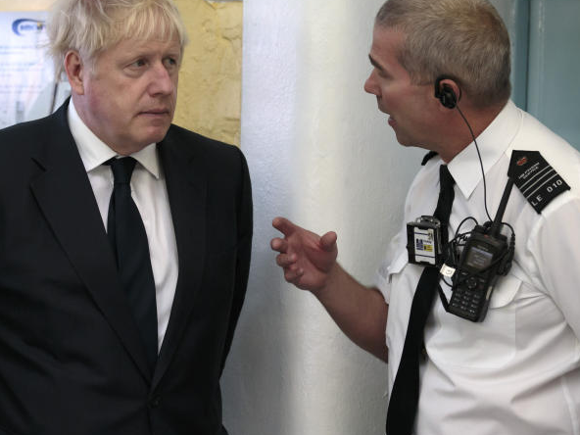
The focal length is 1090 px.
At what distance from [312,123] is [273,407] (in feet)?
2.74

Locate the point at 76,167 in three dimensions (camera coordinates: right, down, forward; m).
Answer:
(-0.49, -0.12, 2.53)

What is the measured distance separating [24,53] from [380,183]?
4.22ft

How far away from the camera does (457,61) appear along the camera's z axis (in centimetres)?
246

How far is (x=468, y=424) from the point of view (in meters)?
2.40

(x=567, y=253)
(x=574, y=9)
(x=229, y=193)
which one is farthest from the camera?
(x=574, y=9)

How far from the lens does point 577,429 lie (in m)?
2.37

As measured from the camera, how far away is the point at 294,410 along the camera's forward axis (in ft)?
10.4

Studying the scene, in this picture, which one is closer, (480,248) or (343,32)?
(480,248)

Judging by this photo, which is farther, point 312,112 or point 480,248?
point 312,112

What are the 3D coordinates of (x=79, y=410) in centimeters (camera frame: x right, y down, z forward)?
(-46, 43, 244)

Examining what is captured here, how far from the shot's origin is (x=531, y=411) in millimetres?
2357

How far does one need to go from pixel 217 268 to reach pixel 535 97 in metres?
1.38

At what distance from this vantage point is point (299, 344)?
3.15m

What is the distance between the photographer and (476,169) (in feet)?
8.22

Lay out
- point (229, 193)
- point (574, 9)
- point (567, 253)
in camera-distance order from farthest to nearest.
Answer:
point (574, 9)
point (229, 193)
point (567, 253)

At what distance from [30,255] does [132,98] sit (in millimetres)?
417

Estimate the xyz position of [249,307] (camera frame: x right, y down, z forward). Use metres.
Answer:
(-0.12, 0.27, 3.25)

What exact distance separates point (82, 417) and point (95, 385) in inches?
3.0

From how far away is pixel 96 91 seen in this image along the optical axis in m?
2.52

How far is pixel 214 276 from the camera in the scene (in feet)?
8.68

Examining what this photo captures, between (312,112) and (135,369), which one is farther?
(312,112)

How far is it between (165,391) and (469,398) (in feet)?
2.27
